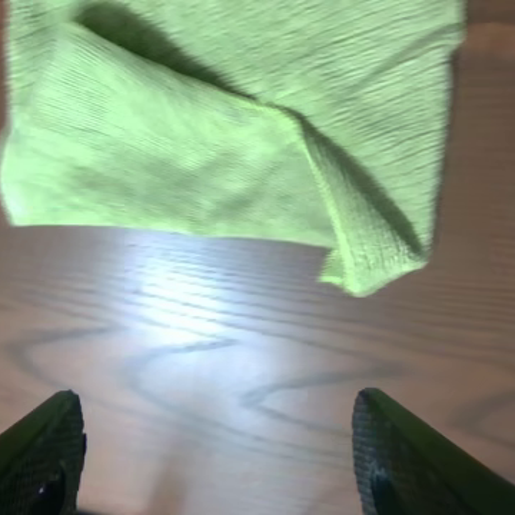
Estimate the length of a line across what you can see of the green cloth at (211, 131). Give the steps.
Real size ≈ 25.5 cm
Edges: (8, 116), (442, 150)
Apparent size = √((442 - 8)² + (150 - 116)²) = 435 px
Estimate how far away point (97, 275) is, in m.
0.326
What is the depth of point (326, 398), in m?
0.317
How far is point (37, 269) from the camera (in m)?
0.336
